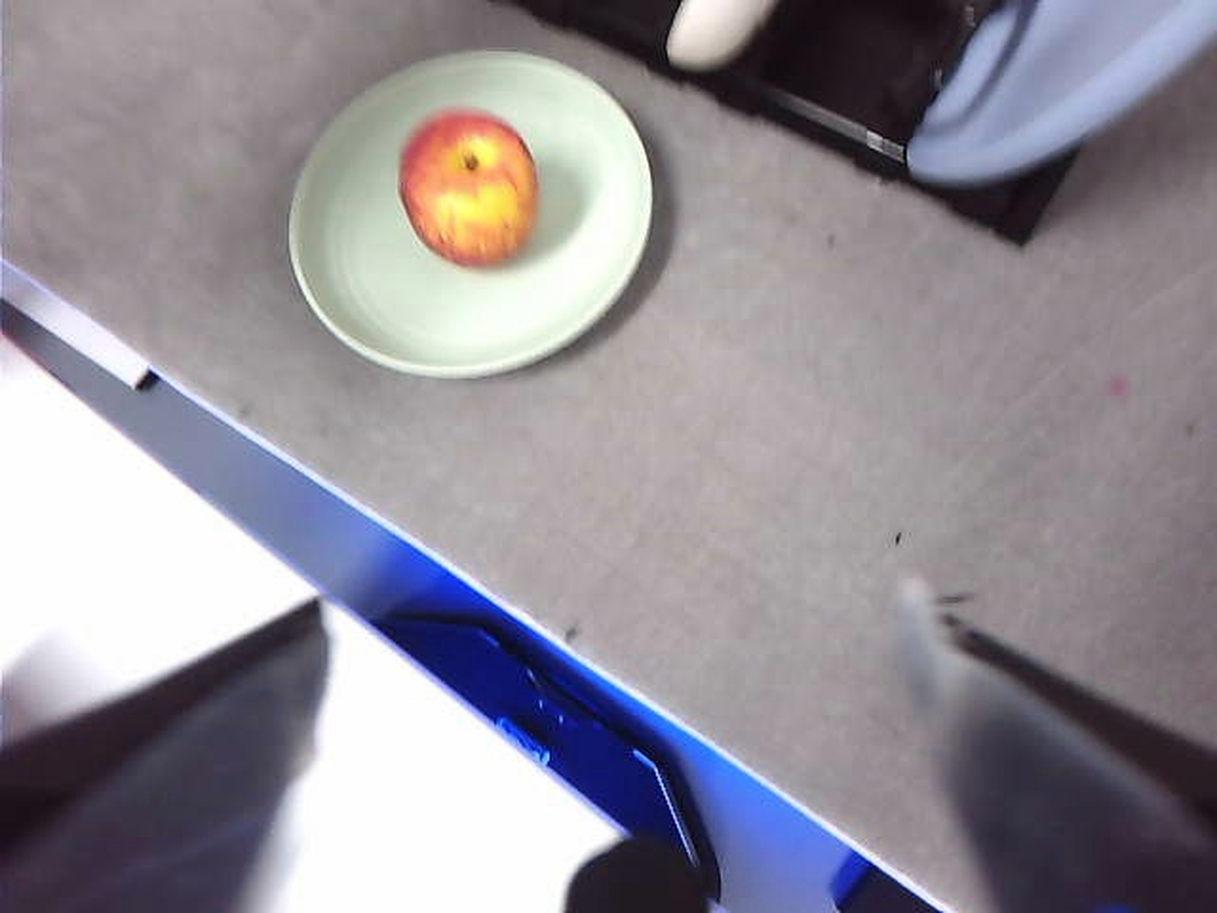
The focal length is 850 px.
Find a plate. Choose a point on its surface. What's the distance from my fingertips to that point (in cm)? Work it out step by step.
Where the fingertips would meet: pixel (622, 619), depth ≈ 13.4 cm
Plate: pixel (552, 212), depth ≈ 48.5 cm
Ahead = object depth - fingertip depth = 48.5 - 13.4 = 35.1 cm
Right of the fingertips ≈ -4.0 cm
Down from the fingertips ≈ -16.3 cm
Total distance = √(ahead² + right² + down²) = √(35.1² + (-4.0)² + (-16.3)²) = 38.9 cm
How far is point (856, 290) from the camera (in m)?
0.45
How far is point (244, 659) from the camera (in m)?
0.10
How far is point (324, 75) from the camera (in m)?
0.53
